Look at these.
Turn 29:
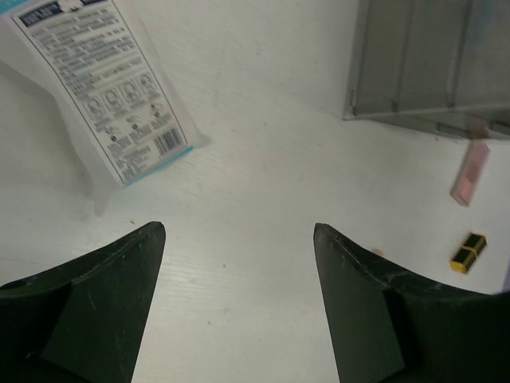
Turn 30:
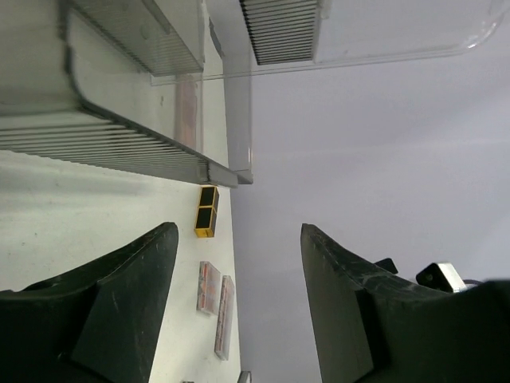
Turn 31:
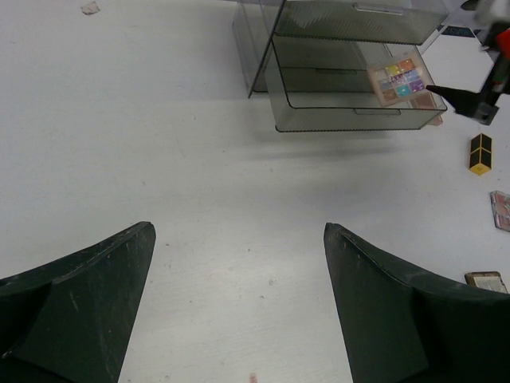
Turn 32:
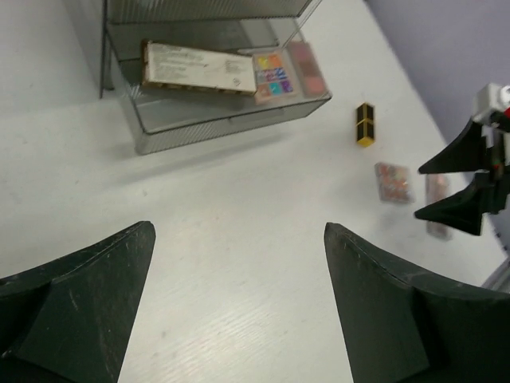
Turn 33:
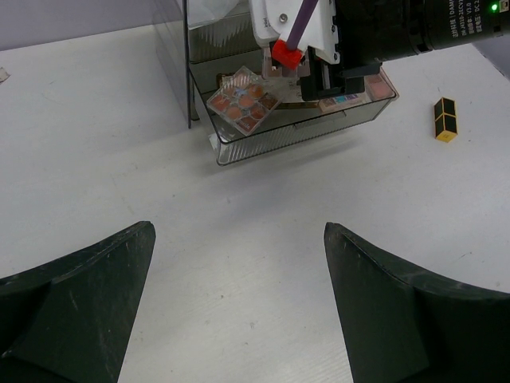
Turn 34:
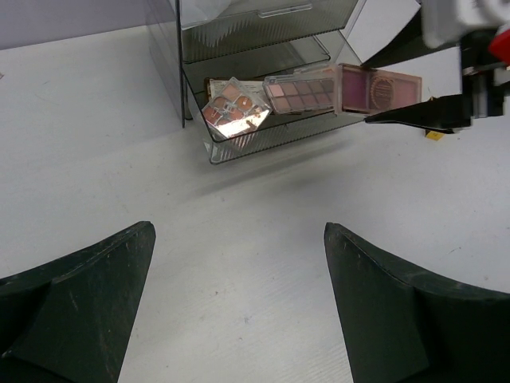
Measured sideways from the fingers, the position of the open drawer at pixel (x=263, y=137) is 20 millimetres to the right.
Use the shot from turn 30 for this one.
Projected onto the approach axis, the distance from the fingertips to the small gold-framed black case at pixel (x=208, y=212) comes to 175 millimetres.
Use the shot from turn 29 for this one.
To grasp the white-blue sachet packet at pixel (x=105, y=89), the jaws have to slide left.
